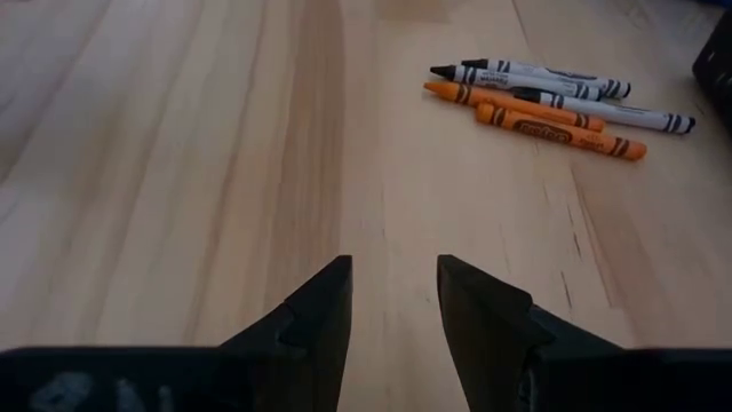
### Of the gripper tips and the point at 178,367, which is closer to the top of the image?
The gripper tips are nearer the top of the image than the point at 178,367.

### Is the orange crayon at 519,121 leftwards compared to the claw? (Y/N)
N

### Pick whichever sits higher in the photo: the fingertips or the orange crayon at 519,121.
The orange crayon at 519,121 is higher in the photo.

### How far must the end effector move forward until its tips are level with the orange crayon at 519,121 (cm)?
9.2 centimetres along the approach axis.

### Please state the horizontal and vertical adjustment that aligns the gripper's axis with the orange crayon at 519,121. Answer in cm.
The gripper should go 6.5 centimetres right and 3.4 centimetres up.

